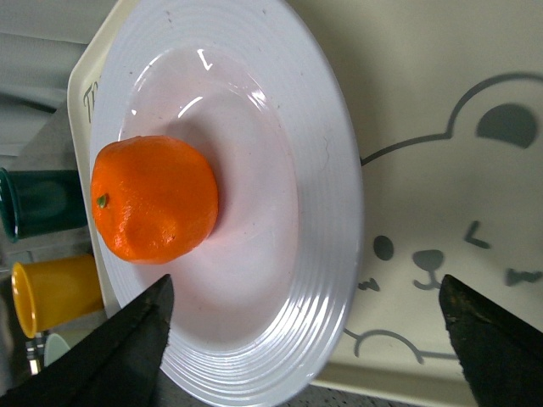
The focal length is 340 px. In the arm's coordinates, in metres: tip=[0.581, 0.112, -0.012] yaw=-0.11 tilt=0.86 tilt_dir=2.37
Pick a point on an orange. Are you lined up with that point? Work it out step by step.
Orange: at (153, 186)
Going straight down, the gripper lands at: (344, 269)
Offset right in the image ~ -0.093 m
Offset up in the image ~ 0.030 m
Image right, in the arm's axes = (cos(yaw), sin(yaw)) = (cos(-0.11), sin(-0.11)) = (0.994, -0.110)
Image up, in the arm's axes = (-sin(yaw), cos(yaw)) = (0.110, 0.994)
Move = offset right * image right + offset up * image up = -0.093 * (0.994, -0.110) + 0.030 * (0.110, 0.994) = (-0.089, 0.040) m
Target = tip + move = (0.581, 0.112) + (-0.089, 0.040) = (0.492, 0.152) m
Distance to move = sqrt((-0.089)**2 + 0.040**2) = 0.098 m
Lined up (within 0.02 m)? 0.098 >= 0.02, so no
